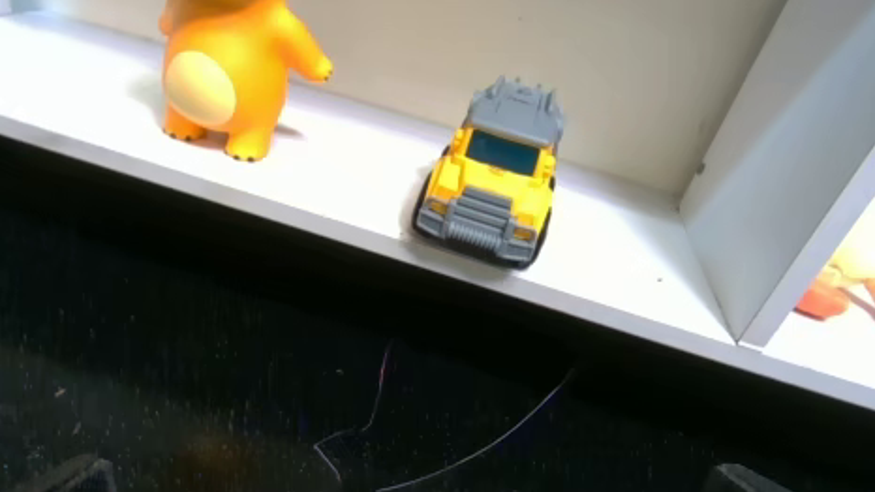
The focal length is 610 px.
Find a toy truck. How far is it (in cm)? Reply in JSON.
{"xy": [481, 213], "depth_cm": 26.5}
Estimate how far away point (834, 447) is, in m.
0.38
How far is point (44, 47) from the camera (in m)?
0.43
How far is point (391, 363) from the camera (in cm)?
37.0
